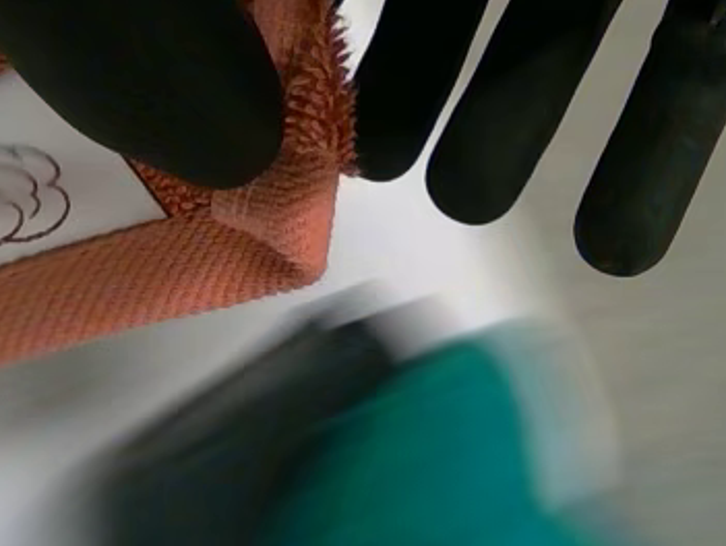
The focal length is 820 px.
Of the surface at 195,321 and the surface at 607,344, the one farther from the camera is the surface at 607,344.
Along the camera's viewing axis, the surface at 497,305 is 0.653 m out.
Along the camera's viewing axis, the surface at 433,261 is 0.607 m out.
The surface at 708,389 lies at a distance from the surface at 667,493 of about 0.097 m.
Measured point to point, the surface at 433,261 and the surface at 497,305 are 0.080 m apart.
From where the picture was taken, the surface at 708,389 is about 0.603 m away.
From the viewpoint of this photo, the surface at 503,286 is 0.648 m away.
